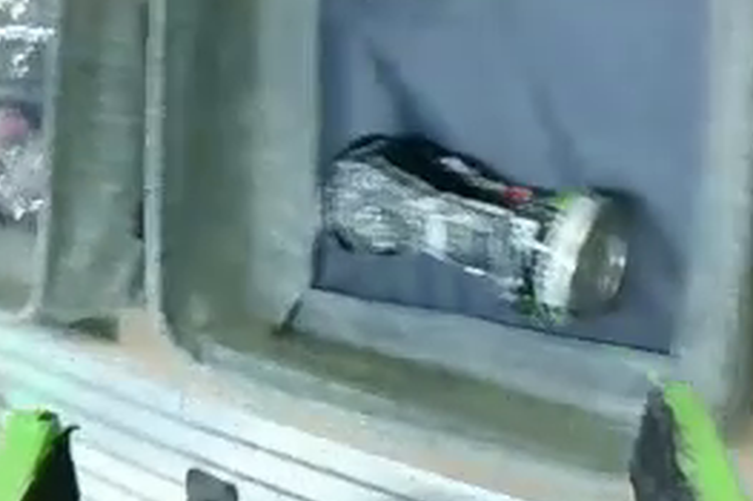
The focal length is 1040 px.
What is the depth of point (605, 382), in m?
0.44
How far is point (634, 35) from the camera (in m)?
0.42
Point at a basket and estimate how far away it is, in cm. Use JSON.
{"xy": [227, 130], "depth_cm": 54.0}
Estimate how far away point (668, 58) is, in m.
0.42
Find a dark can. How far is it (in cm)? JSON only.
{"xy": [476, 224], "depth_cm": 43.2}
